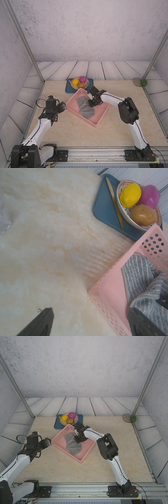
From where this photo was taken, how far away is the dishcloth located at (143, 275) (m)? Answer: Approximately 0.276 m
Could you estimate how far the wooden utensil located at (115, 201) is from the camera (m)? Answer: Approximately 0.336 m
Report the point-to-point distance between the dishcloth located at (143, 275) and the wooden utensil located at (115, 201). Give it in m. Answer: Approximately 0.253 m
what depth is the point at (161, 257) at
Give it in m. Answer: Approximately 0.270 m
Depth ordering question: the point at (125, 198) in front of the point at (7, 255) relative to the camera? (yes/no) Answer: No
Give me the range from the camera to the point at (117, 237). Give it in m. Answer: Approximately 0.297 m
depth of the point at (128, 240)
Give it in m. Answer: Approximately 0.309 m
How far from the camera would you say the point at (87, 323) is (m)? Answer: Approximately 0.193 m
